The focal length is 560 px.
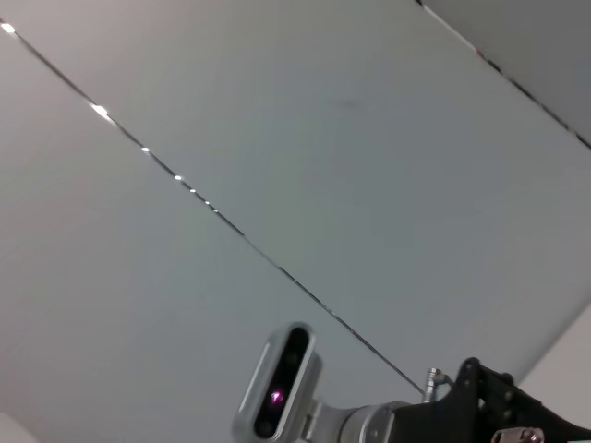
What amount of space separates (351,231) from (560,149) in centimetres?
31.4

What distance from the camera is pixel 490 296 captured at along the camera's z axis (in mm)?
777

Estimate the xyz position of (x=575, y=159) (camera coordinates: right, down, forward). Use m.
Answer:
(0.382, -0.089, 0.787)

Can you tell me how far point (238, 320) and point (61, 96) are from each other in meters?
0.400

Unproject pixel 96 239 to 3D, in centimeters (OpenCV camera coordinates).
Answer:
(-28.4, 2.3, 77.8)

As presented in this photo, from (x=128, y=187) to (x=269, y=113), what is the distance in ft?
0.729

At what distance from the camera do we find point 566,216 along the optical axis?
782 mm

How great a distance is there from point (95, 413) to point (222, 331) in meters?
0.201

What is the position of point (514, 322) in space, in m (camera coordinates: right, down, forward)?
(0.292, 0.137, 0.774)

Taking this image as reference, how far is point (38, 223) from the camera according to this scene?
778 mm

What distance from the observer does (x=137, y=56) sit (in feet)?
2.630

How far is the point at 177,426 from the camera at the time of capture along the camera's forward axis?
0.765 metres

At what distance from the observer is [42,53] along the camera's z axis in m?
0.798

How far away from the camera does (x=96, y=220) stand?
780 mm

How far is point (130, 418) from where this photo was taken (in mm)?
764

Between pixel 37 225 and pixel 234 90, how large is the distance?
0.330m

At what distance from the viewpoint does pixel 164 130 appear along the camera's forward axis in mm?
793

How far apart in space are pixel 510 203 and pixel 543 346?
200mm
